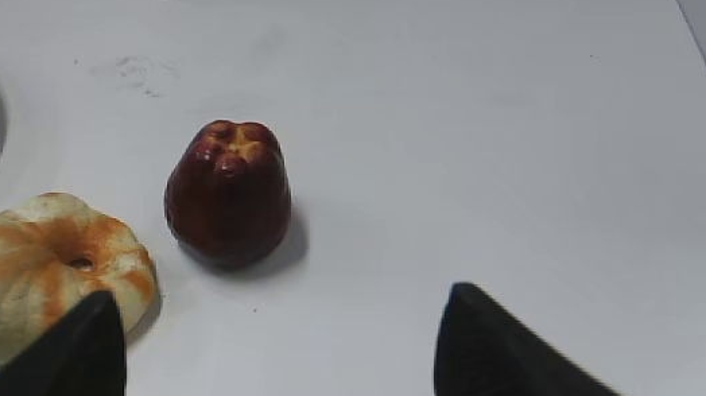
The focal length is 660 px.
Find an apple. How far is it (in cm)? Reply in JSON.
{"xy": [227, 190], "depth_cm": 33.5}
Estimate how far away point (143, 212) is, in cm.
40.6
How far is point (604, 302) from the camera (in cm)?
37.9
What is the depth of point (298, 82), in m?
0.483
